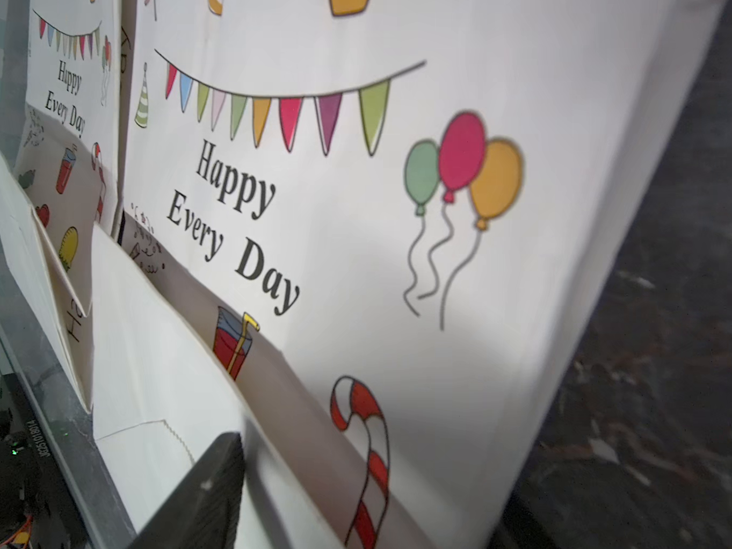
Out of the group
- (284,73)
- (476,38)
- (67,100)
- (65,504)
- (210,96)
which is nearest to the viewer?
(476,38)

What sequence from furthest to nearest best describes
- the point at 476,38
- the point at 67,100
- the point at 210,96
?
the point at 67,100 > the point at 210,96 > the point at 476,38

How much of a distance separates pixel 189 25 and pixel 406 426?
15.0 cm

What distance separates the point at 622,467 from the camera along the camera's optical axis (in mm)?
83

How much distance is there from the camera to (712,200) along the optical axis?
0.073 metres

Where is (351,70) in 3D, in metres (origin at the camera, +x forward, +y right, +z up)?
(0.080, -0.004, 0.043)

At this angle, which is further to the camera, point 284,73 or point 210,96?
point 210,96

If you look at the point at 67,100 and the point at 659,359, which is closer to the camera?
the point at 659,359

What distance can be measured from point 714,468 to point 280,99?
0.122 meters

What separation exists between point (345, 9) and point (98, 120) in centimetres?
18.9

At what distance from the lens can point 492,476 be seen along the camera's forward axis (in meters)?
0.077

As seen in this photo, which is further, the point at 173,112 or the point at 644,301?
the point at 173,112

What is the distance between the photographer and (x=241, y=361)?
11.5 centimetres

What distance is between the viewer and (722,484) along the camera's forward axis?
0.075m

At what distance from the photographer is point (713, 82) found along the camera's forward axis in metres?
0.070

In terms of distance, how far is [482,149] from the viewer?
0.207 feet

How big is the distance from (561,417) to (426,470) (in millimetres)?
33

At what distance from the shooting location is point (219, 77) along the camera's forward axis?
119 mm

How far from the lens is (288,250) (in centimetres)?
9.9

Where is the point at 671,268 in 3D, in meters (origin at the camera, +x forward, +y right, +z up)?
(0.076, 0.060, 0.001)

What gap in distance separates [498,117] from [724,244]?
50mm

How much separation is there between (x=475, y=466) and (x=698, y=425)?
43 millimetres

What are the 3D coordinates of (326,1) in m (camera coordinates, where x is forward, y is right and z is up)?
(0.086, -0.010, 0.063)
